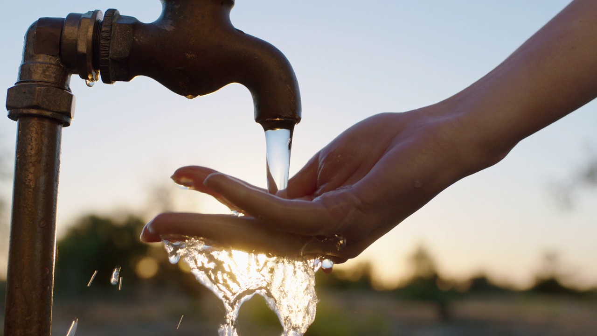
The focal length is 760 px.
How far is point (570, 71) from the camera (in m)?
0.490
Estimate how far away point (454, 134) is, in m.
0.482
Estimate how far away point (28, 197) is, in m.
0.412
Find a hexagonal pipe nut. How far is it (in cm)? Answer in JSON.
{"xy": [40, 99], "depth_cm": 42.2}
